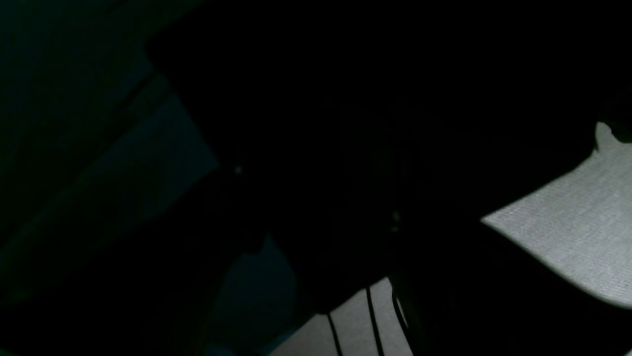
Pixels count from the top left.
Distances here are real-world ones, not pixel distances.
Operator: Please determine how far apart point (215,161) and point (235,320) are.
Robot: around 0.110 m
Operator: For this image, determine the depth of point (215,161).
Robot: around 0.171 m
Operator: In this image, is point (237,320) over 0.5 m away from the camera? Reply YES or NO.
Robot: NO
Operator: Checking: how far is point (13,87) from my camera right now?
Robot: around 0.175 m
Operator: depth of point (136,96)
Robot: around 0.171 m
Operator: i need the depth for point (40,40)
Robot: around 0.171 m
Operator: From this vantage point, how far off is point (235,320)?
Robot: around 0.186 m
